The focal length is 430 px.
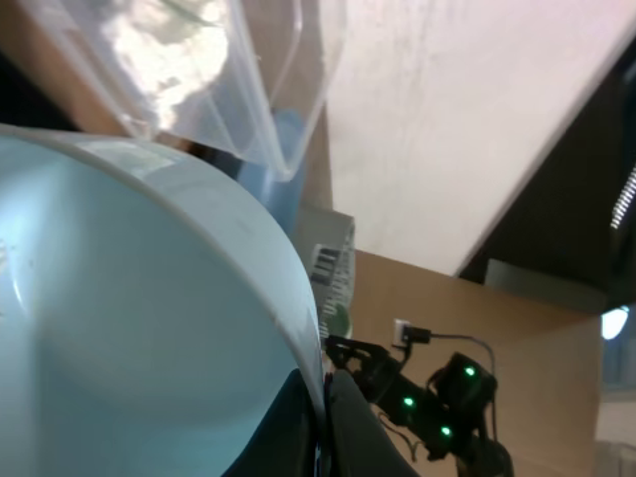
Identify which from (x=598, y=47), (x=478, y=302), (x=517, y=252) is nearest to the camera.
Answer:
(x=598, y=47)

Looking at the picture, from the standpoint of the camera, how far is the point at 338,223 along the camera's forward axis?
705 mm

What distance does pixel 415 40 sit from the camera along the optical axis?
1.824ft

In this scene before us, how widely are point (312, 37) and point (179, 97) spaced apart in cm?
12.0

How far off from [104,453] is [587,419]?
4.189 ft

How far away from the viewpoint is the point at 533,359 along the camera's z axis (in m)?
1.151

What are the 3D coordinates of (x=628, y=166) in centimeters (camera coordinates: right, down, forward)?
(62.2, -14.4, 85.8)

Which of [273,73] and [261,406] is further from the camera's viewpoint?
[273,73]

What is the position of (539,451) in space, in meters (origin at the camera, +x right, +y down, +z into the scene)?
(0.551, 0.529, 1.064)

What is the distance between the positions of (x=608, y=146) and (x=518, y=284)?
0.668 meters

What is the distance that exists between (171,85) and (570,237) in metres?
0.929

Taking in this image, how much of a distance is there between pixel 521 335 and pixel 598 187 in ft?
1.879

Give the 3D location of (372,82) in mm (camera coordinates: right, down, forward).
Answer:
(83, -235, 651)

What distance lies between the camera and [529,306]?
1.208 meters

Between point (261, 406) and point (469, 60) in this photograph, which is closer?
point (261, 406)

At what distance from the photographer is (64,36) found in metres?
0.205

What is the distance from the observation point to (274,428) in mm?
65

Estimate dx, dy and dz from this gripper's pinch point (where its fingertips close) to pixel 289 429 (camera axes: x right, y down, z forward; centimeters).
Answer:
(-0.3, -0.5, -3.0)

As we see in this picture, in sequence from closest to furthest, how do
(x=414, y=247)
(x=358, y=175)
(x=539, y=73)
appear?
(x=539, y=73)
(x=358, y=175)
(x=414, y=247)

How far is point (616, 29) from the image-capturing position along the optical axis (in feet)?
1.519

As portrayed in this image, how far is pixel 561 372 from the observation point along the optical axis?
3.726 ft

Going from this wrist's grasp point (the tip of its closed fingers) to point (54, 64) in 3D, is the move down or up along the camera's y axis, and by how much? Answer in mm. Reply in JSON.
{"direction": "up", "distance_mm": 119}

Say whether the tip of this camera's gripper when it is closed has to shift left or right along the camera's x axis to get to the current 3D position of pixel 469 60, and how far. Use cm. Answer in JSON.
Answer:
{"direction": "right", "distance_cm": 19.8}

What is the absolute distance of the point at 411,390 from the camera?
57.7 centimetres

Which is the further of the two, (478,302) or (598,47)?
(478,302)

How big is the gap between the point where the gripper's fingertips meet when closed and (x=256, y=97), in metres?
0.145

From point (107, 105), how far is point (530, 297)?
1.248 meters
